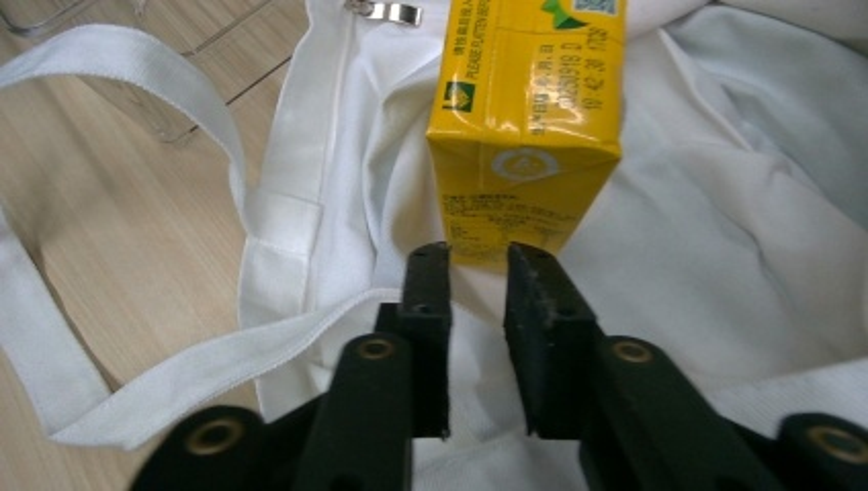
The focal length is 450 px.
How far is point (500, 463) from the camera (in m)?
0.105
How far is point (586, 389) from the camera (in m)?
0.073
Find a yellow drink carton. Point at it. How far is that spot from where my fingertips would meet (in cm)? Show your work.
Where the fingertips would meet: at (468, 271), depth ≈ 11.2 cm
Yellow drink carton: at (527, 113), depth ≈ 9.1 cm
Forward = object depth - fingertip depth = 9.1 - 11.2 = -2.1 cm
Right of the fingertips ≈ 1.0 cm
Down from the fingertips ≈ -3.3 cm
Straight-line distance = sqrt(forward^2 + right^2 + down^2) = sqrt((-2.1)^2 + 1.0^2 + (-3.3)^2) = 4.0 cm
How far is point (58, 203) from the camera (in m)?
0.220
